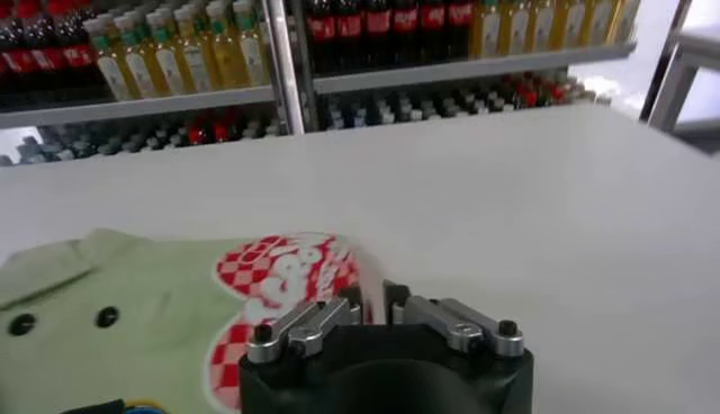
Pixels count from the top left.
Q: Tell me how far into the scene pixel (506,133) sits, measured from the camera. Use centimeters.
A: 47.5cm
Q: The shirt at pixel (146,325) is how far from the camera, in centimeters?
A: 24.9cm
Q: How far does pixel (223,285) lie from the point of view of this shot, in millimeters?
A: 263mm
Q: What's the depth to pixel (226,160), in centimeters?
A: 47.0cm
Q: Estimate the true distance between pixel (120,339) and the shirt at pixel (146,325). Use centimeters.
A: 1.7cm
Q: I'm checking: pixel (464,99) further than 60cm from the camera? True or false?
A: True
